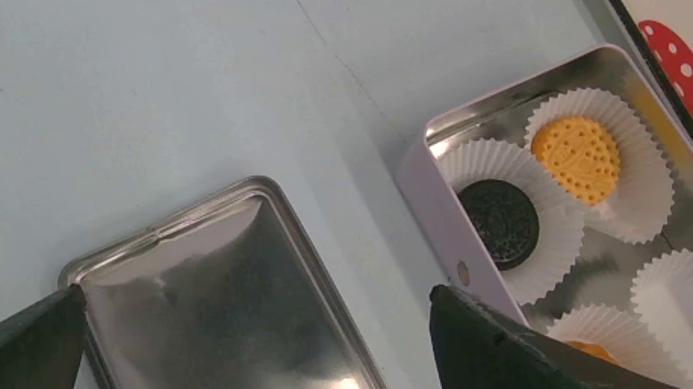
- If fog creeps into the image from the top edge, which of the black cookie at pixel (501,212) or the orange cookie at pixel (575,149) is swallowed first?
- The orange cookie
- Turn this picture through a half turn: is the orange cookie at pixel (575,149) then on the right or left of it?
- Left
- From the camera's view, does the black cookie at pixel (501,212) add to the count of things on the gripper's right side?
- Yes
